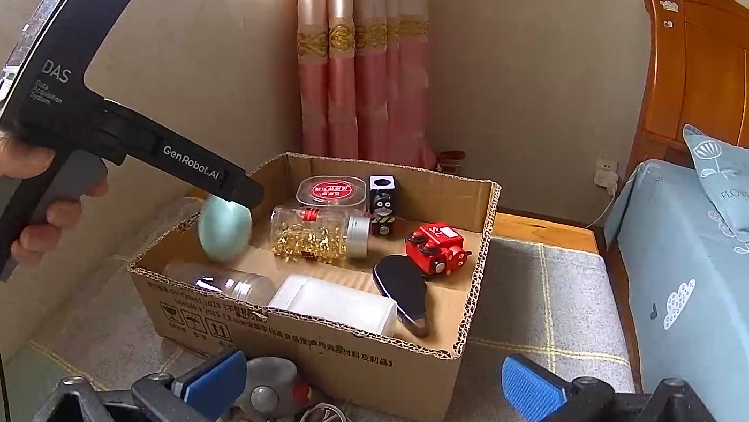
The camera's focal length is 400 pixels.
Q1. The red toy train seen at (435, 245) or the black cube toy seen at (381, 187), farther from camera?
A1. The black cube toy.

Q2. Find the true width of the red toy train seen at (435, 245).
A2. 5.4 cm.

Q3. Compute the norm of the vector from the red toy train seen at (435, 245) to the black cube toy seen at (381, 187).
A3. 9.2 cm.

